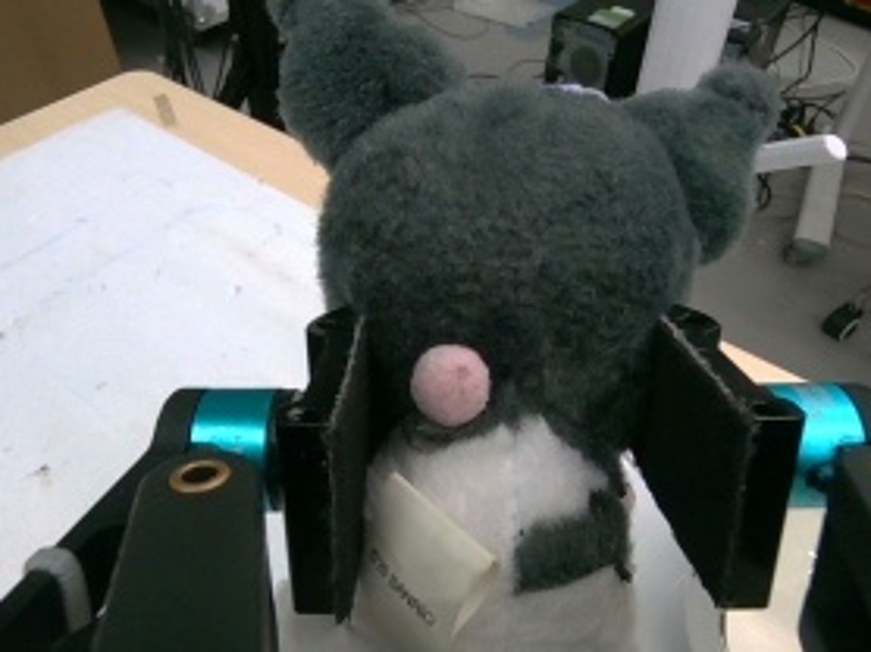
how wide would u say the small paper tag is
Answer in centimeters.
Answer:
1.6 centimetres.
